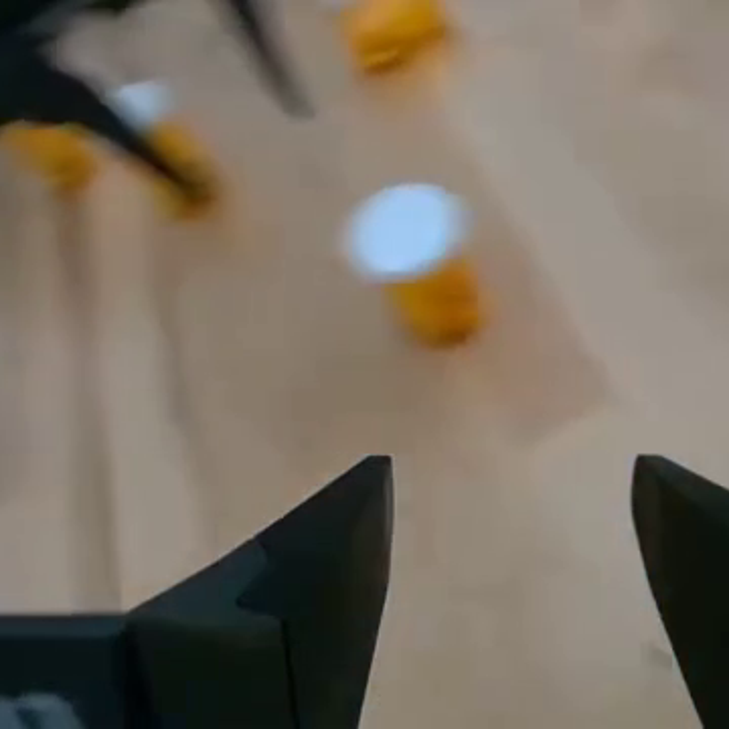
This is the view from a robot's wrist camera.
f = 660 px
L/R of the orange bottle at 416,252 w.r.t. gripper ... left
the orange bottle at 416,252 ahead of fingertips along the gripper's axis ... 15cm
